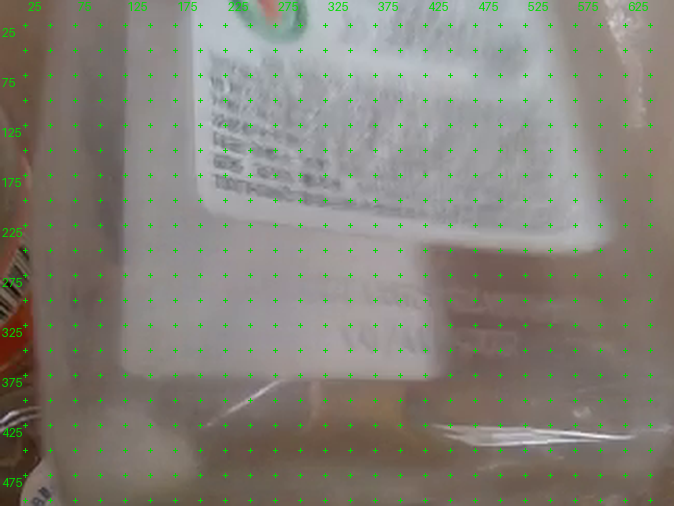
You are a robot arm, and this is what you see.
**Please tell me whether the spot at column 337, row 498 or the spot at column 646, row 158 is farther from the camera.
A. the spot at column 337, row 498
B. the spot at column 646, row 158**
B

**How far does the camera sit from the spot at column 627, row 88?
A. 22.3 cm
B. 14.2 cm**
A

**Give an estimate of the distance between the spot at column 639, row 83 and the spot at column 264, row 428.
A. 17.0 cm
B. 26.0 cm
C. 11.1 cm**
A

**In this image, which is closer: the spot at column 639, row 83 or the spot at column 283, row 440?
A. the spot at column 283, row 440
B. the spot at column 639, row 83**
A

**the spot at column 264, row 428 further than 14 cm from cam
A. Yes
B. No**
B

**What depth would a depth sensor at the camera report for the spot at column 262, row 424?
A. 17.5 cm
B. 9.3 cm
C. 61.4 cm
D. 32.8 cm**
B

